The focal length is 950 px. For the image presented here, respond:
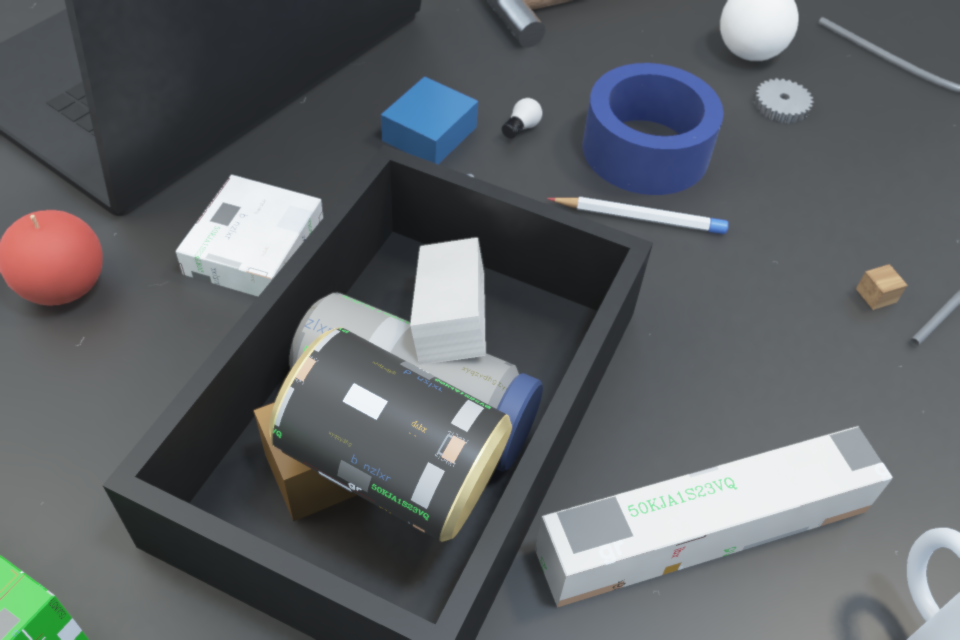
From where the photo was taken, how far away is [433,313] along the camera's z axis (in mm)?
559

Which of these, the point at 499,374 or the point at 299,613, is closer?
the point at 299,613

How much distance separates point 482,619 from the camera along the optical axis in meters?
0.53

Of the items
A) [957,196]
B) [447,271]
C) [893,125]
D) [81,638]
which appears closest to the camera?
[81,638]

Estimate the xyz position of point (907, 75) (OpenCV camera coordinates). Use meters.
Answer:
(0.390, -0.223, 0.869)

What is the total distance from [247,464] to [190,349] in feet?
0.34

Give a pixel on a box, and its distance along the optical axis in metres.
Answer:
(248,235), 0.675 metres

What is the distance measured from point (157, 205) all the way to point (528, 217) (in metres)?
0.29

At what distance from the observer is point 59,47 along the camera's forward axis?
81.9 cm

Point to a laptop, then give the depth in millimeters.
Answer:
[170,81], 657 millimeters

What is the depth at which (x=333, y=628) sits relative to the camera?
0.50 meters

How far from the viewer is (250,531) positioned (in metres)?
0.56

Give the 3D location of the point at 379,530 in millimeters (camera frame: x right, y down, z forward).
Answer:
(-60, 125, 565)

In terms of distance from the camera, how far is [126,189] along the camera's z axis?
695mm

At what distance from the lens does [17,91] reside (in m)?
0.78

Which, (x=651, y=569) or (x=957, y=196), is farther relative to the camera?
(x=957, y=196)

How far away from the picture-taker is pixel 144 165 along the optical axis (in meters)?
0.69

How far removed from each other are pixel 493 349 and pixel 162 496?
0.24 m

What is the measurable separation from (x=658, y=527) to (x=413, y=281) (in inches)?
10.16
